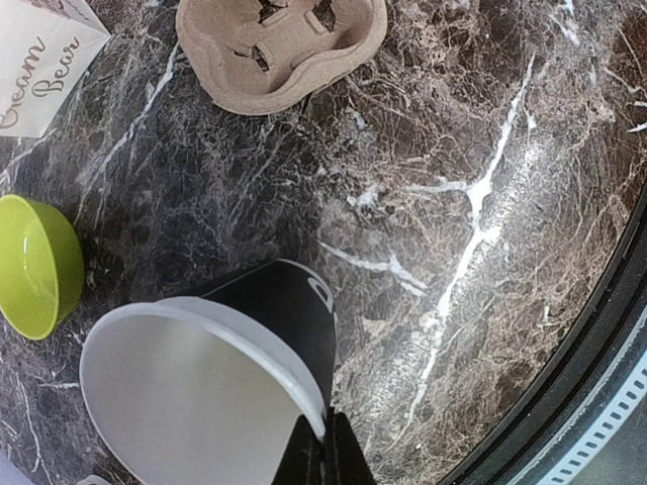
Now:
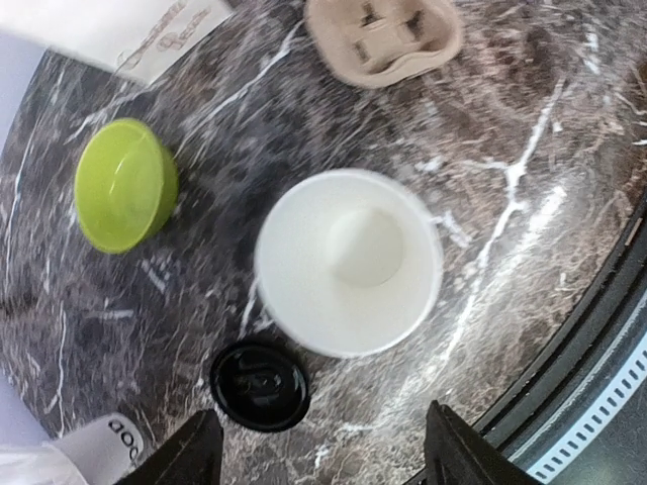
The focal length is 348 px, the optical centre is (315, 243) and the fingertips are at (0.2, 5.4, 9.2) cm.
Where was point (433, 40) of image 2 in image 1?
[351, 28]
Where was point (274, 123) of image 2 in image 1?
[169, 168]
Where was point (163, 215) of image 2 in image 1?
[71, 295]
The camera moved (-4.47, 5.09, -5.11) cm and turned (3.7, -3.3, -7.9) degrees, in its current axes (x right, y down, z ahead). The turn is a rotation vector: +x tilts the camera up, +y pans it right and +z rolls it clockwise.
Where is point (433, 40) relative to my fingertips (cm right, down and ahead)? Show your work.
Same point in image 1: (351, 28)
Lens distortion: too large to triangulate
Depth ≈ 22.3 cm
Right of the camera ≈ 9.0 cm
Down from the camera ≈ -15.5 cm
Offset = (right, down, depth) − fingertips = (9.0, -15.5, 22.3) − (0.2, 5.4, 9.2) = (8.8, -20.9, 13.1) cm
Is that point where the fingertips would close? no
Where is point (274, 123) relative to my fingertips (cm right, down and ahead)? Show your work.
Same point in image 1: (169, 168)
Lens distortion: too large to triangulate
Depth ≈ 27.5 cm
Right of the camera ≈ -3.4 cm
Down from the camera ≈ -10.0 cm
Offset = (right, down, depth) − fingertips = (-3.4, -10.0, 27.5) − (0.2, 5.4, 9.2) = (-3.6, -15.4, 18.3) cm
Is that point where the fingertips would close? no
